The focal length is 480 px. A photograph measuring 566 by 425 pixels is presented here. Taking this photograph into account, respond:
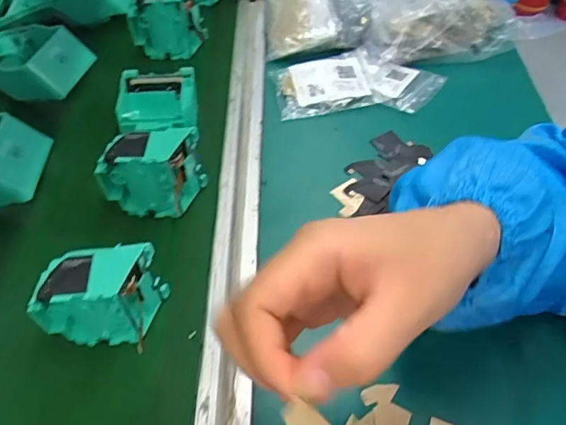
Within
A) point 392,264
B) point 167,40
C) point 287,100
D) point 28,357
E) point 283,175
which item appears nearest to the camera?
point 392,264

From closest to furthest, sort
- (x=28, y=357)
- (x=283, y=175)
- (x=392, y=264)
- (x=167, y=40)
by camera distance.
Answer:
(x=392, y=264), (x=28, y=357), (x=283, y=175), (x=167, y=40)

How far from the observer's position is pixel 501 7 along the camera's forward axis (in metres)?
0.590

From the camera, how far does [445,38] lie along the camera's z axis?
55.1 centimetres

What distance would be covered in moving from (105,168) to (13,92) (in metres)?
0.204

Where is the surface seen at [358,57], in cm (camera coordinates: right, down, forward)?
(8.6, -17.5, 54.0)

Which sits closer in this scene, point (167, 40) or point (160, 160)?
point (160, 160)

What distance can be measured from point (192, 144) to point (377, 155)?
0.181 m

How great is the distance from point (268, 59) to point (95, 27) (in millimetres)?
249

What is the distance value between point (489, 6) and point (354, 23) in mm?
173

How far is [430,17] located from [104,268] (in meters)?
0.446

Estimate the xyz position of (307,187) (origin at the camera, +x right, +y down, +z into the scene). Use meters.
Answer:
(0.023, -0.023, 0.444)

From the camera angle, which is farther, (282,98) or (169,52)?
(169,52)

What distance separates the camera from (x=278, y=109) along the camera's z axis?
50.7 cm

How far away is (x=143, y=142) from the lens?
15.08 inches

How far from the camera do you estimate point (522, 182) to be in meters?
0.244

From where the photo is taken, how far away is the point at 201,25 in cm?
57.5

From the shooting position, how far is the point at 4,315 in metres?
0.382

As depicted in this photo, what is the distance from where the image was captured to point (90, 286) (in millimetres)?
307

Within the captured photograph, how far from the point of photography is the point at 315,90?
510 mm

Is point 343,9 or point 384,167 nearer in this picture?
point 384,167

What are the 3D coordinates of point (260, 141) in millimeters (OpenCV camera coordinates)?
(-22, -71, 483)

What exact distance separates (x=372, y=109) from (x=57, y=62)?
1.085ft
